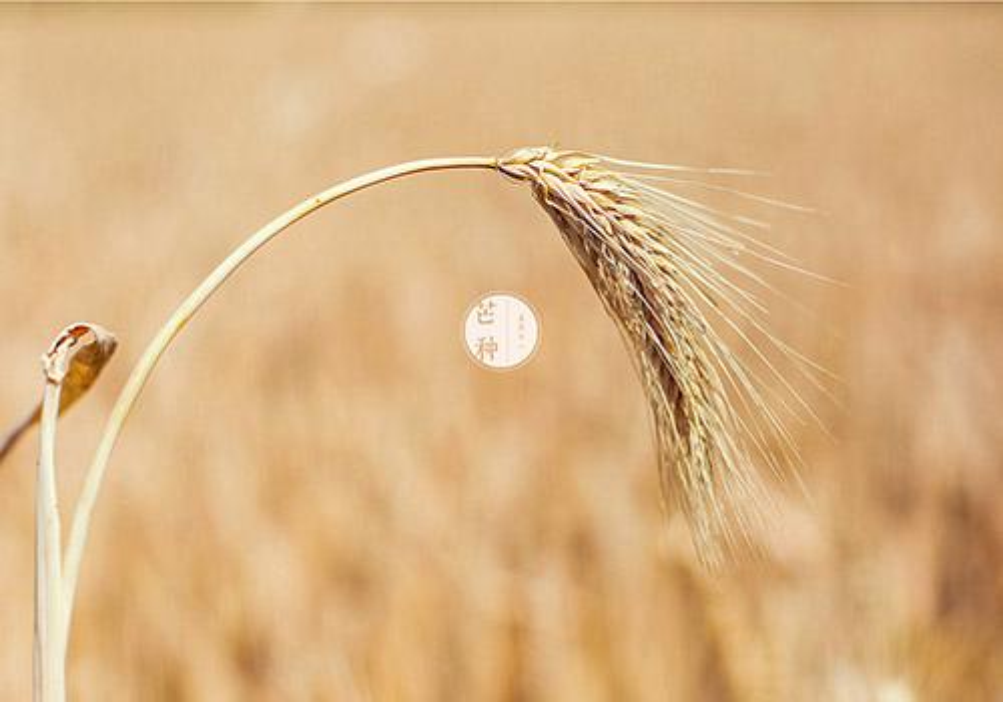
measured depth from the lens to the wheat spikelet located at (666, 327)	17.6 in
